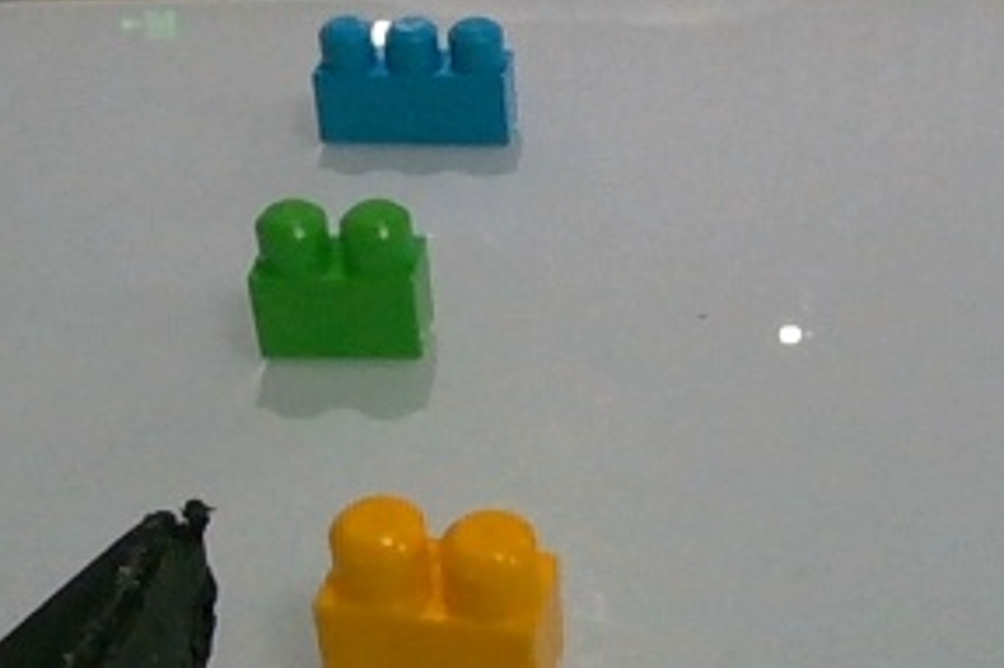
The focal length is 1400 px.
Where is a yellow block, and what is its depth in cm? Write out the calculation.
Location: (442, 613)
Edges: (320, 595), (560, 625)
Apparent size = sqrt((560 - 320)**2 + (625 - 595)**2) = 242 px
True size ~ 6.7 cm
Distance from the camera = focal length * true size / apparent size = 1400 * 6.7 / 242 = 38.8 cm
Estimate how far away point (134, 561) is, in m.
0.091
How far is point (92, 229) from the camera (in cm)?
64.2
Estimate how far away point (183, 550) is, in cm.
9.5
